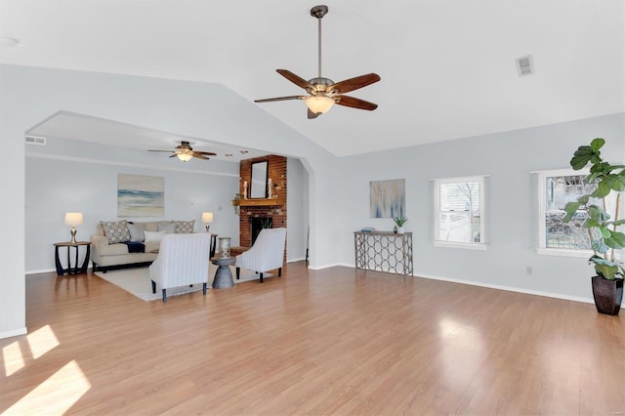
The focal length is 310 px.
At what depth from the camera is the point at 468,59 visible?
12.2ft

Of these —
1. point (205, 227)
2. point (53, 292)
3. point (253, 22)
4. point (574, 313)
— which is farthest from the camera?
point (205, 227)

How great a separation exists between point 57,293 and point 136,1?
442 cm

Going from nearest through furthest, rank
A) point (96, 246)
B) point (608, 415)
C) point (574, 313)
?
point (608, 415) → point (574, 313) → point (96, 246)

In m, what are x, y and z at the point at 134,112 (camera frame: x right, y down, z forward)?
(-2.24, -1.20, 3.96)

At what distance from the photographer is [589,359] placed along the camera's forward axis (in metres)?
2.62

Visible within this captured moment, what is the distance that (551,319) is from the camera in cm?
358

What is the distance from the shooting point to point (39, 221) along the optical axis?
626cm

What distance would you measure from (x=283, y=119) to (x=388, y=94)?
198cm

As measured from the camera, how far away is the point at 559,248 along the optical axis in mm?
4520

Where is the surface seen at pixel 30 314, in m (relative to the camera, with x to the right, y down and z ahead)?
(-3.36, 1.28, 3.76)

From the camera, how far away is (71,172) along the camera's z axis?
6.62 meters

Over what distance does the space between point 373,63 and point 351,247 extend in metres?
4.07

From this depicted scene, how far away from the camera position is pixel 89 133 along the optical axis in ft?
19.9

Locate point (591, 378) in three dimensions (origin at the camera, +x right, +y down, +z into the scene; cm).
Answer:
(207, 127, 234)

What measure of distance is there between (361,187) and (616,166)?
410 centimetres

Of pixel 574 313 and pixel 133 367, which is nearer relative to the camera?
pixel 133 367

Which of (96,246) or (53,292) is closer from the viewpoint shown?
(53,292)

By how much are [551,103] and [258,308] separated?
4.67m

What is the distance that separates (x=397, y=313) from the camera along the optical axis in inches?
151

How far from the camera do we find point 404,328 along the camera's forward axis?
336 cm

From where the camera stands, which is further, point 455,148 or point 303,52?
point 455,148

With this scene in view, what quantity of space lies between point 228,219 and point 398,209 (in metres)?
5.13
